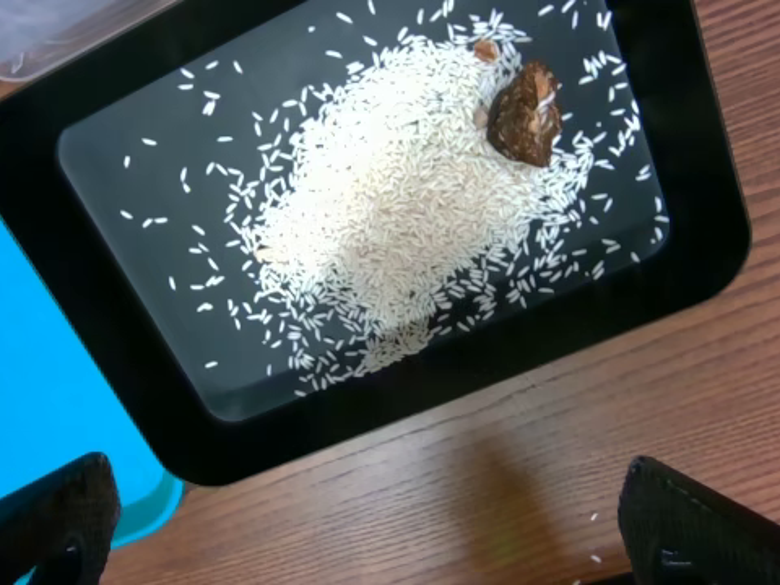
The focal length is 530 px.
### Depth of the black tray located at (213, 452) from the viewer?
0.264 metres.

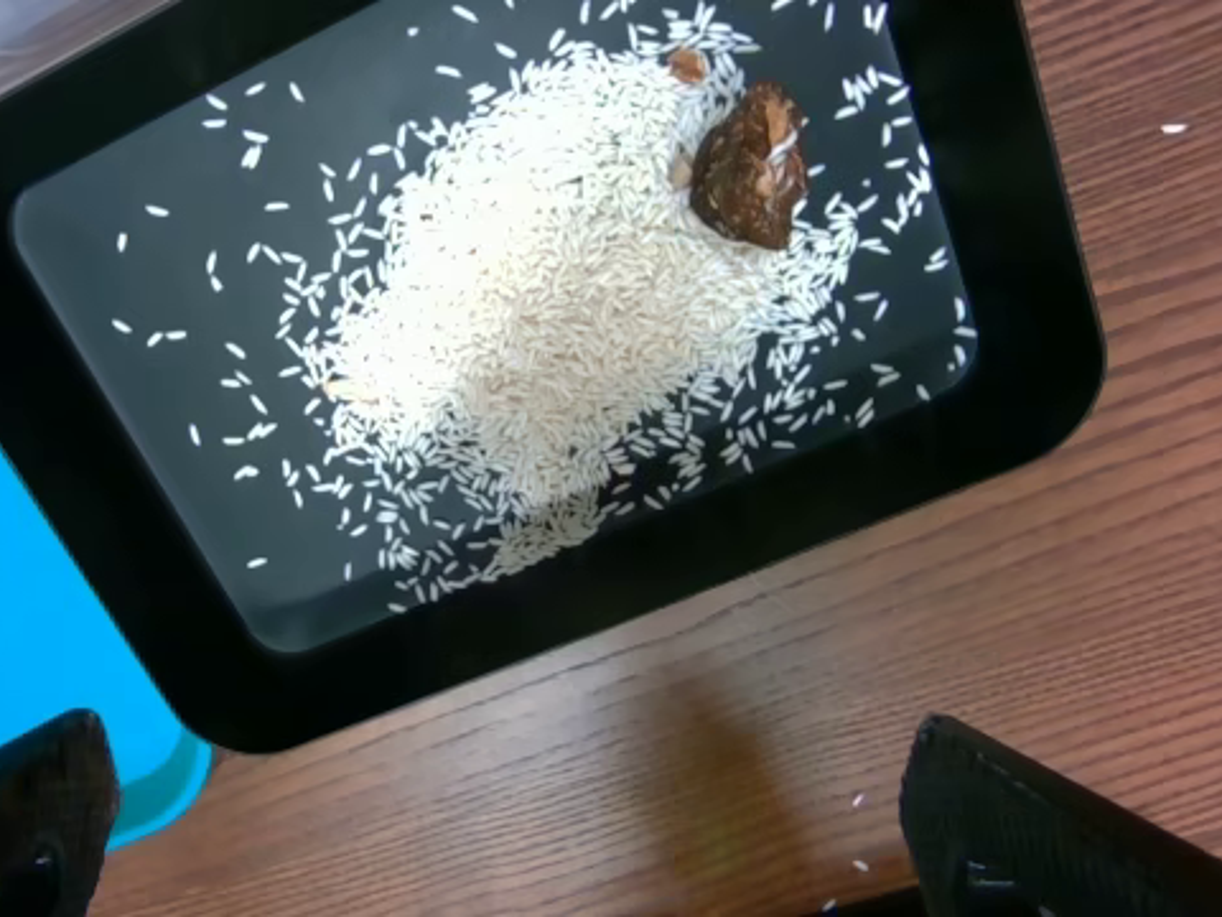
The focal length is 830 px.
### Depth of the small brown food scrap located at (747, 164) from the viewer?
0.199 metres.

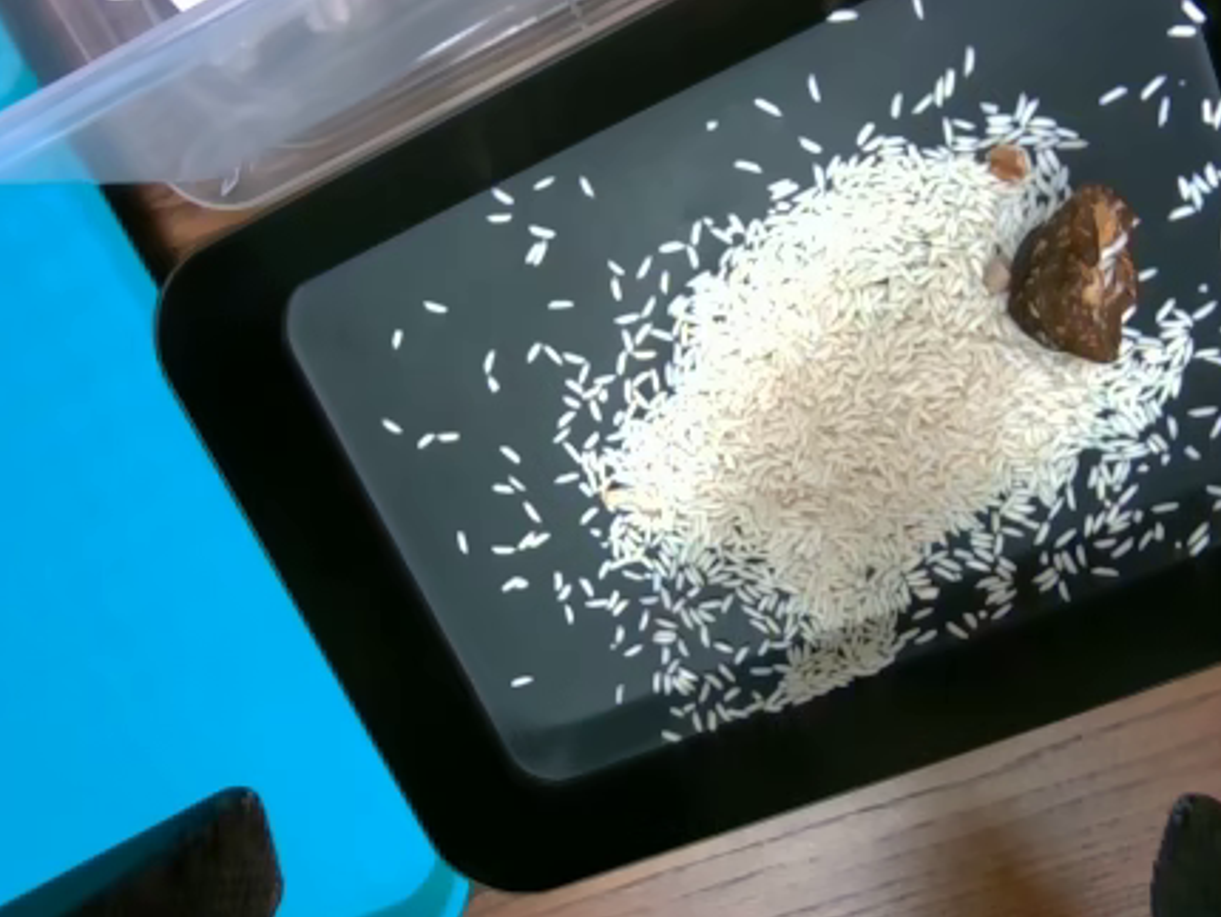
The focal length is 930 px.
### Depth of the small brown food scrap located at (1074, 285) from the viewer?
0.202 metres.

